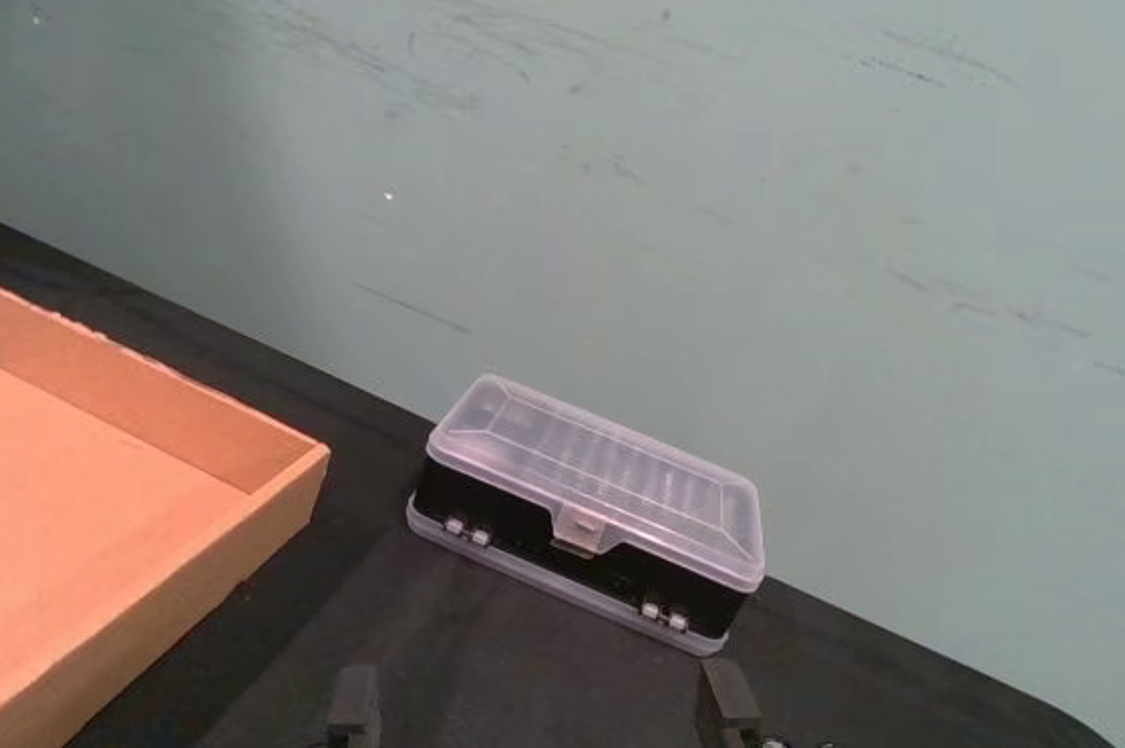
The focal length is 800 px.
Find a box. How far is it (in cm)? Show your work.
Position in the image: (576, 505)
Edge pixels: (429, 443), (759, 582)
Apparent span = √((759 - 429)² + (582 - 443)²) = 358 px
Physical span ≈ 15.1 cm
Depth = focal length × physical span / apparent span = 800 × 15.1 / 358 = 33.7 cm
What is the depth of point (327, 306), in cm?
76.1
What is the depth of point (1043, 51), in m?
0.51
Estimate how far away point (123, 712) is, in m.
0.24
